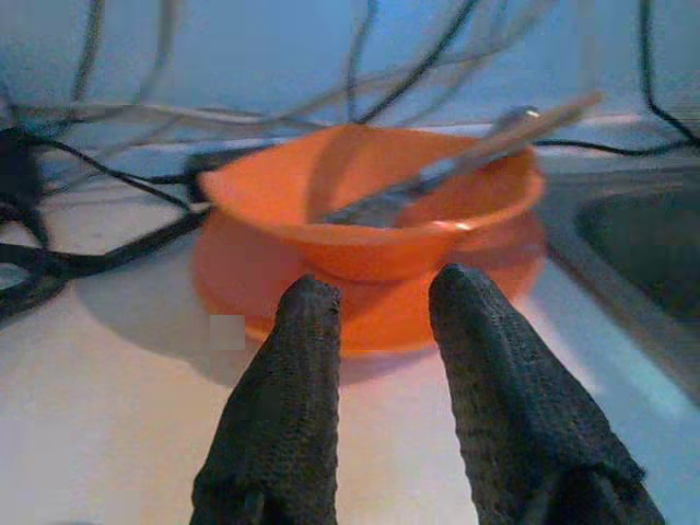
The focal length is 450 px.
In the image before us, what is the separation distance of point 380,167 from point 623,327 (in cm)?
19.2

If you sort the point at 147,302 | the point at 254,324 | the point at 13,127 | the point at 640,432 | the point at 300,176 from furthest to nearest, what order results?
the point at 13,127
the point at 300,176
the point at 147,302
the point at 254,324
the point at 640,432

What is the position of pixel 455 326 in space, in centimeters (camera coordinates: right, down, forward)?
(2.0, 1.2, 8.6)

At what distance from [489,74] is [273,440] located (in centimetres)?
44.3

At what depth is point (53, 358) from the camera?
9.04 inches

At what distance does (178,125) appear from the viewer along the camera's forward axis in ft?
1.373

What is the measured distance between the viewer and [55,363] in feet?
0.742

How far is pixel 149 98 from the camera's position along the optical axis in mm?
406

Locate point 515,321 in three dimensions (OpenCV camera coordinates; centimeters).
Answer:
(2.8, 1.0, 7.7)

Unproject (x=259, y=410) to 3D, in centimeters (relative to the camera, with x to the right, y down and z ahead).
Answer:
(-1.3, 2.1, 6.2)

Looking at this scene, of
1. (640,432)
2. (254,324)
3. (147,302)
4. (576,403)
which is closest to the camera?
(576,403)

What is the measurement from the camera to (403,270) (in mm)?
247

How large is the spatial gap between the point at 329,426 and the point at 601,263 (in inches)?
11.05

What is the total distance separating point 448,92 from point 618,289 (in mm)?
255

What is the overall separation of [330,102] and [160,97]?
6.19 inches

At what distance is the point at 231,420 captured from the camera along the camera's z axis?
0.208 ft

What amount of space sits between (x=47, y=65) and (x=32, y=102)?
0.038 m

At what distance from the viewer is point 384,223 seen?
0.271m

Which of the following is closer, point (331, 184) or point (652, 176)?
point (331, 184)

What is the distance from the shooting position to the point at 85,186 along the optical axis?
0.419 metres

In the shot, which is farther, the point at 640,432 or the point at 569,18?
the point at 569,18

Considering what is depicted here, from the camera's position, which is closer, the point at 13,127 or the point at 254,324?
the point at 254,324

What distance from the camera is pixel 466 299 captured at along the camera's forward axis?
86mm
